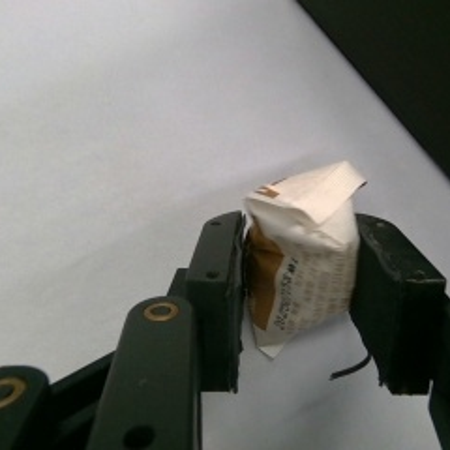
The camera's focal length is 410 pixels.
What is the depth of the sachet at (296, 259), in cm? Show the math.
Actual size ~ 2.3 cm
Edge pixels: (251, 262), (358, 256)
Apparent size = sqrt((358 - 251)**2 + (262 - 256)**2) = 107 px
Distance from the camera = focal length * actual size / apparent size = 410 * 2.3 / 107 = 8.8 cm
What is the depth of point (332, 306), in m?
0.09
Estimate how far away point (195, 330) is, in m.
0.06
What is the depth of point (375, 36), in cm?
11.8
